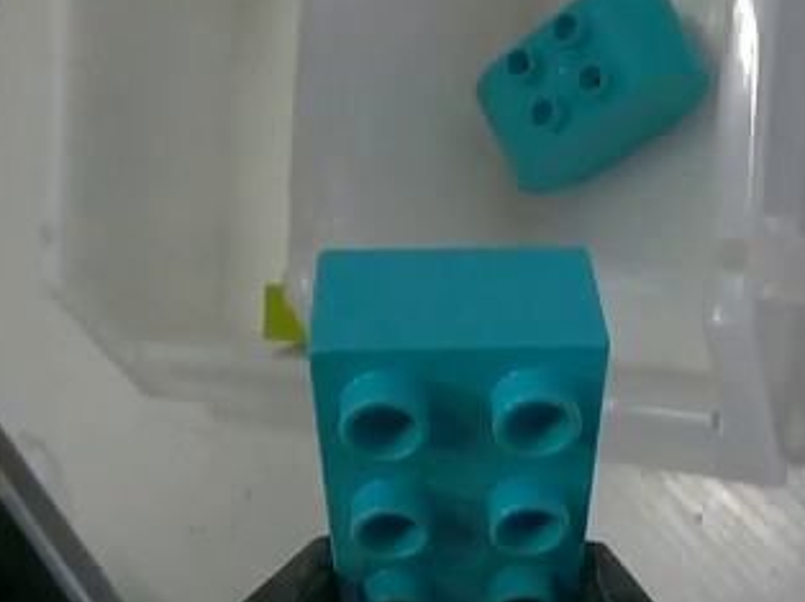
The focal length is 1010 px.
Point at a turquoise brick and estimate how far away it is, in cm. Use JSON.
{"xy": [457, 359], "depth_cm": 10.6}
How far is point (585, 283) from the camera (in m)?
0.115
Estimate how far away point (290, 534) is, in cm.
38.7
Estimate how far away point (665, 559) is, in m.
0.310
